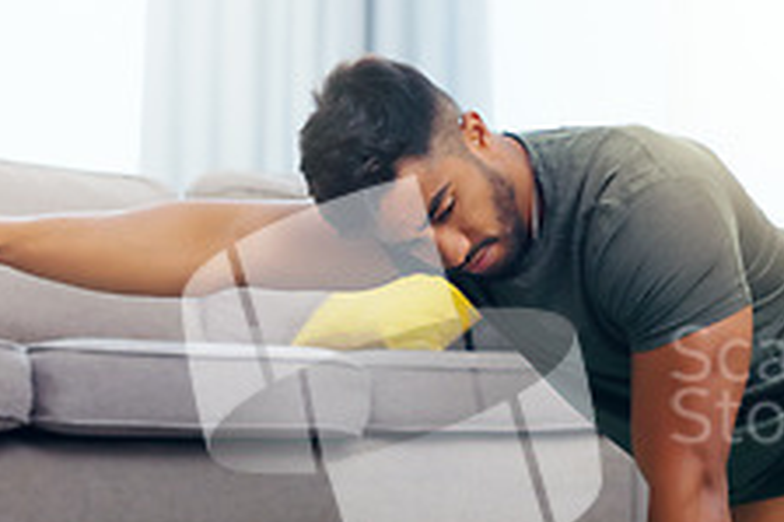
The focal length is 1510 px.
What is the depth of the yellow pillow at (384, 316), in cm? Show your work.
Endpoints: (307, 317), (479, 316)
True span ~ 31.3 cm
Span in pixels = sqrt((479 - 307)**2 + (317 - 316)**2) = 172 px
Depth = focal length * true span / span in pixels = 1510 * 31.3 / 172 = 274.8 cm
